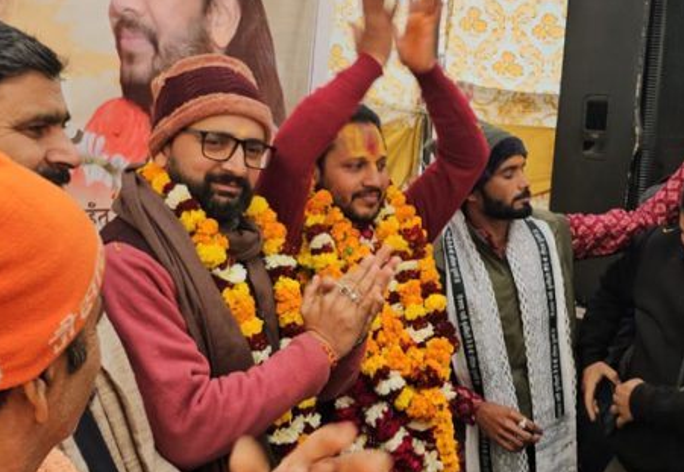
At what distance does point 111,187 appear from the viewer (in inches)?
120

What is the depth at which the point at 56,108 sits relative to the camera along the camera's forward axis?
60.5 inches

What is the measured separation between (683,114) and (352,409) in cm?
298

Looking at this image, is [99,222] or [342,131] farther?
[99,222]

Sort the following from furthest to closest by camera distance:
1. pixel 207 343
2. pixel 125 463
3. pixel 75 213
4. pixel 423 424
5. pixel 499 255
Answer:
pixel 499 255
pixel 423 424
pixel 207 343
pixel 125 463
pixel 75 213

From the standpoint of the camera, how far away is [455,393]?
2576mm

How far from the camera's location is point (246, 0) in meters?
3.33

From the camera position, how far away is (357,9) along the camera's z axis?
5753 mm

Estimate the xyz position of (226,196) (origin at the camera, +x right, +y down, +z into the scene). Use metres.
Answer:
(-0.28, -0.10, 1.90)

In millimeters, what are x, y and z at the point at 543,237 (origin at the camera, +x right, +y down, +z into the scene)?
(734, 7, 2852)

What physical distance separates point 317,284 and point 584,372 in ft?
4.69

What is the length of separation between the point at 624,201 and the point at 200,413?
3.36m

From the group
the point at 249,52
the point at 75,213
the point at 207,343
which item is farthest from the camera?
the point at 249,52

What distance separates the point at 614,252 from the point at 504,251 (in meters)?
0.57

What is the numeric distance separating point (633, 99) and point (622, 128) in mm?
163

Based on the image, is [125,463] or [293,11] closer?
[125,463]

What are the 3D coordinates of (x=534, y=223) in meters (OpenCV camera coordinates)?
(0.71, -0.04, 2.88)

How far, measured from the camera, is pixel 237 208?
1931 millimetres

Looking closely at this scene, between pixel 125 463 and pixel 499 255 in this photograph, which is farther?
pixel 499 255

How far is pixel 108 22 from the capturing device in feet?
9.37

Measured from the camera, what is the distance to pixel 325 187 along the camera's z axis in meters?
2.42

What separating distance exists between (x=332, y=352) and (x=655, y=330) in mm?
1309

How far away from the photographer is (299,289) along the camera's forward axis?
2.08 metres
